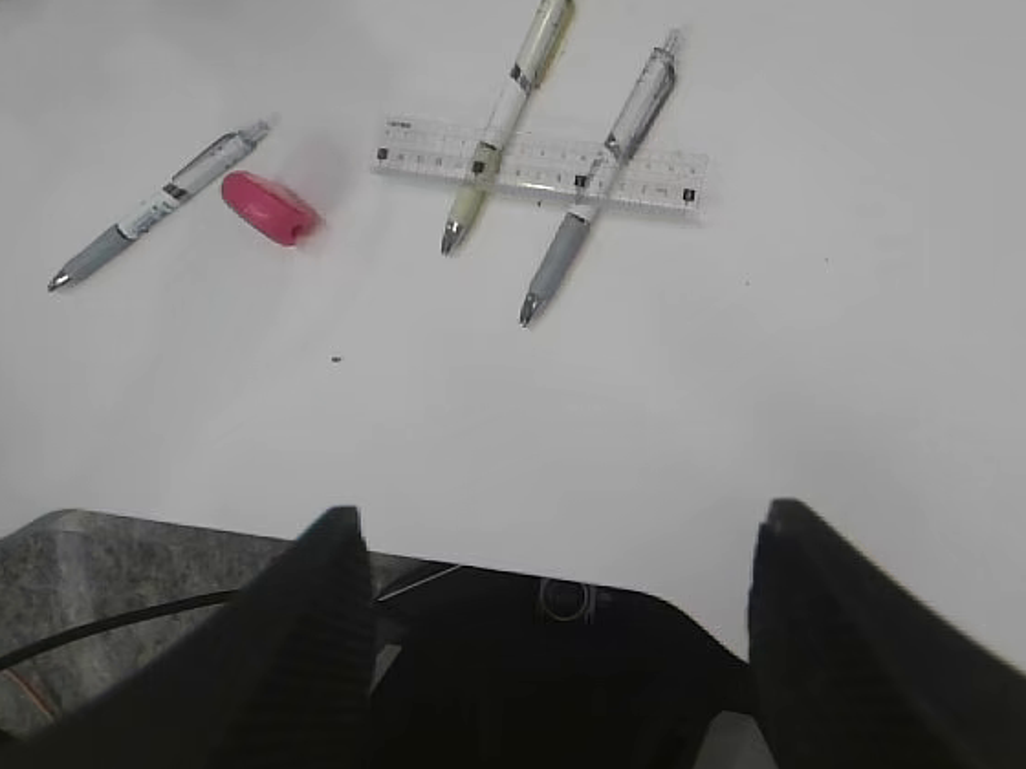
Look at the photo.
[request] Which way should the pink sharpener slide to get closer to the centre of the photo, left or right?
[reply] right
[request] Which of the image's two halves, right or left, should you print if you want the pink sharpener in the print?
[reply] left
